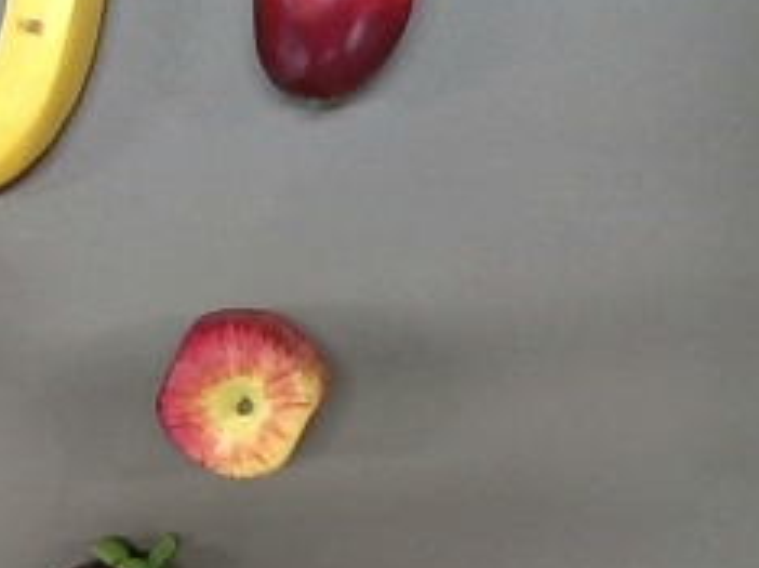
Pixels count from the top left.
- Is the apple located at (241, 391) too wide to go between the gripper's fingers at their full opening of 80 millimeters?
A: No B: Yes
- A
- Tell me: right or left, which way does the apple have to move to be centred across the width of the photo?
A: left B: right
- B
